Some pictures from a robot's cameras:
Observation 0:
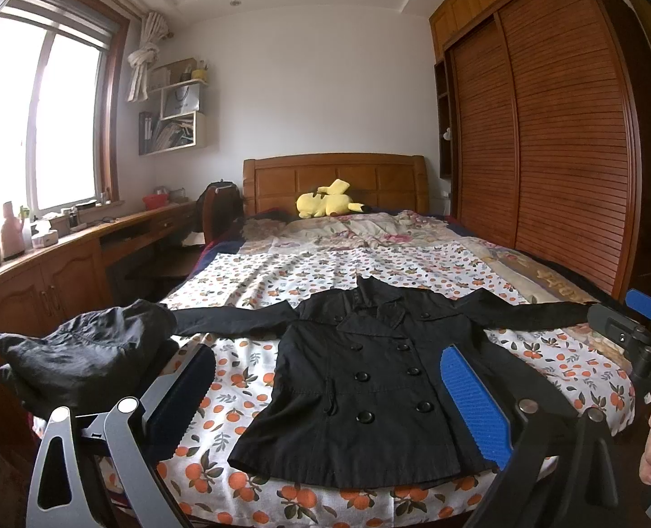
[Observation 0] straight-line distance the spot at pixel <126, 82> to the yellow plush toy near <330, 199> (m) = 1.93
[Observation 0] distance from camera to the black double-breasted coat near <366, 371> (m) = 0.49
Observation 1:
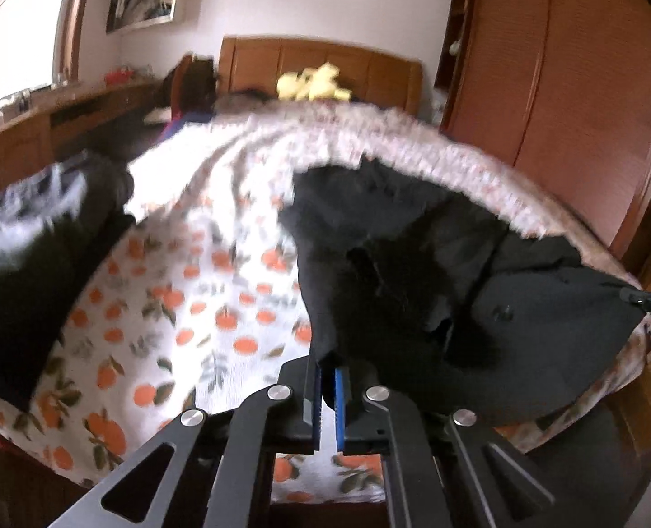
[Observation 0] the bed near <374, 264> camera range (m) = 1.12
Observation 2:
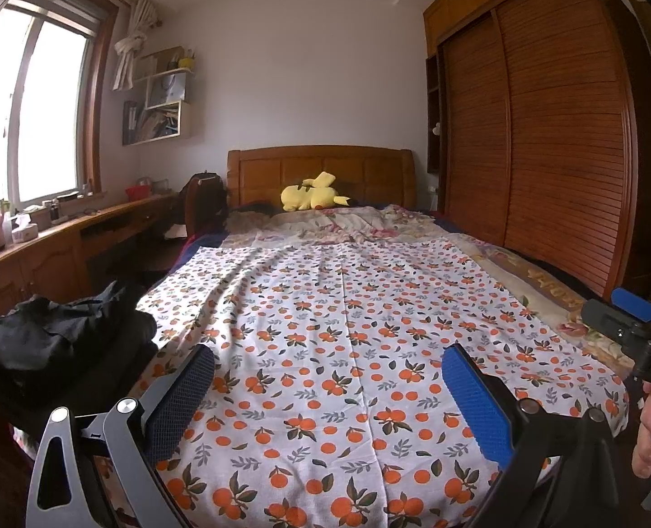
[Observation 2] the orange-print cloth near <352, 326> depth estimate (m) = 0.65
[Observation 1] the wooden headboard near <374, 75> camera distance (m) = 1.67
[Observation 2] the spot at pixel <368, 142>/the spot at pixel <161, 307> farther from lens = spot at pixel <368, 142>
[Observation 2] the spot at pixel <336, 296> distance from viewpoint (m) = 0.80
